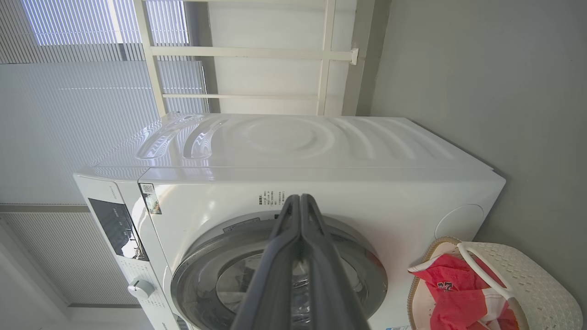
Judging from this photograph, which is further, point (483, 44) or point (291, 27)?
point (291, 27)

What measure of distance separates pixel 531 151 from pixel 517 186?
64 millimetres

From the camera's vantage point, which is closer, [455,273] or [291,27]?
[455,273]

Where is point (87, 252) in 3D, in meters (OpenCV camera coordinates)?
(-1.329, 0.566, 1.375)

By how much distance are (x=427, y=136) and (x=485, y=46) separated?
0.21m

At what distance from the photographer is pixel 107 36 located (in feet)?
2.86

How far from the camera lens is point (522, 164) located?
36.2 centimetres

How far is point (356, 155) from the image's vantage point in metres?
0.45

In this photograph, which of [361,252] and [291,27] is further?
[291,27]

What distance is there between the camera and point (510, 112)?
0.38 m

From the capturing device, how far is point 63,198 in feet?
3.98

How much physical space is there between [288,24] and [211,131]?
2.000ft

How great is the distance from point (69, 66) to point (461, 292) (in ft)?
4.97

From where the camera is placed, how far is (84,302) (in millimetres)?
1606

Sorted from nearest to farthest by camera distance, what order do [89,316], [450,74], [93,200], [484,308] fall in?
[484,308] < [93,200] < [450,74] < [89,316]

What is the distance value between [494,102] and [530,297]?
330mm

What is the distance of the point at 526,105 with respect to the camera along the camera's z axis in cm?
35.1

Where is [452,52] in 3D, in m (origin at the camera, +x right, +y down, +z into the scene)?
(0.366, -0.261, 0.506)

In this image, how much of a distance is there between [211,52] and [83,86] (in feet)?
2.09

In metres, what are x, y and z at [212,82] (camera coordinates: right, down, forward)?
(-0.352, -0.353, 0.955)

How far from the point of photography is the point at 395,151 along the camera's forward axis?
0.47 m

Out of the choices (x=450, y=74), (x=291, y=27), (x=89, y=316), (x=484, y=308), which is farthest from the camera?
(x=89, y=316)

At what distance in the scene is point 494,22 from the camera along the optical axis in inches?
15.66
